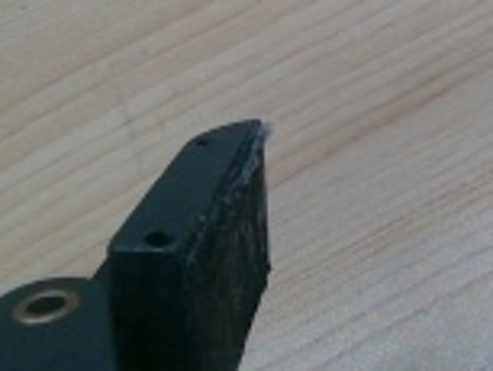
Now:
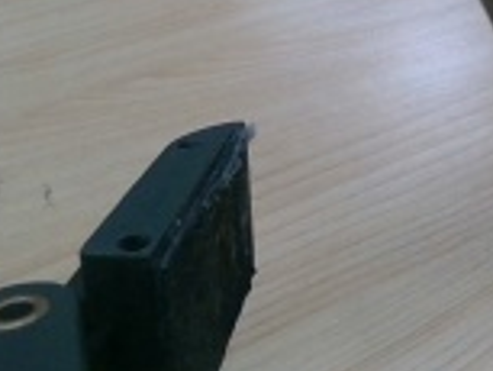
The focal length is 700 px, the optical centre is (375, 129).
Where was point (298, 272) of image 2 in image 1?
[471, 14]
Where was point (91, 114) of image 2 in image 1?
out of view
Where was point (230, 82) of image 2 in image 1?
out of view
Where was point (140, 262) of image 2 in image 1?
on the gripper
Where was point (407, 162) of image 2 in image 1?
out of view
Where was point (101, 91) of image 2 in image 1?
out of view
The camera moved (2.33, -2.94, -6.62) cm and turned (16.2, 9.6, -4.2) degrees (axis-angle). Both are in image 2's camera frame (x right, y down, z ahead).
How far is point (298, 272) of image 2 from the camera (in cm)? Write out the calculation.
Same point in image 1: (471, 14)
Lens distortion: small
Corrected for the turn = (471, 14) rotated by (-16.2, -9.6, 4.2) degrees = (353, 217)
Shift in x = 353 − 298 = 55 px
Pixels from centre = 353 − 375 = -22 px
Depth = (focal length × move right − pixels from centre × move ahead) / shift = (700 × 2.33 − (-22) × (-6.62)) / 55 = (1631 − 145.64) / 55 = 1485.36 / 55 = 27.0 cm
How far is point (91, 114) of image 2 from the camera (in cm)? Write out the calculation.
Same point in image 1: out of view, so can't triangulate
Depth ≈ 34.1 cm
